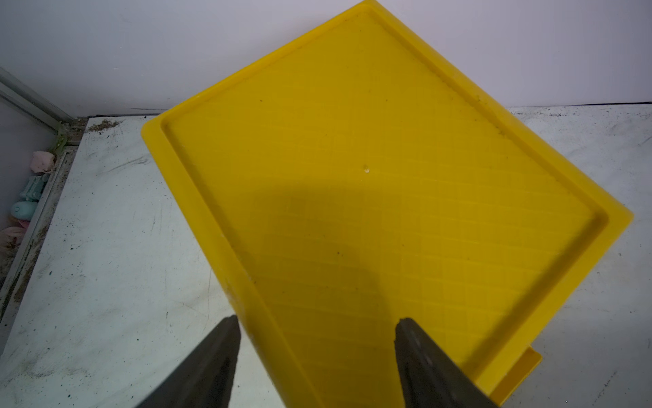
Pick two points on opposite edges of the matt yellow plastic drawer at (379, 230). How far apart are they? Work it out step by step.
Actual size ≈ 18.3 cm
Edges: (236, 311), (542, 140)
Size in pixels = sqrt((542 - 236)^2 + (311 - 140)^2) = 351 px
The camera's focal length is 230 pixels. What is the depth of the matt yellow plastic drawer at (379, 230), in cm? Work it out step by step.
Depth = focal length * actual size / size in pixels = 230 * 18.3 / 351 = 12.0 cm
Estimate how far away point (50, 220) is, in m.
0.36
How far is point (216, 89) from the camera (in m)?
0.14
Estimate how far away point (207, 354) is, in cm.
7.1
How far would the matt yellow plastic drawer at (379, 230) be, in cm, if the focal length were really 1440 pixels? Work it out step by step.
Depth = focal length * actual size / size in pixels = 1440 * 18.3 / 351 = 75.1 cm
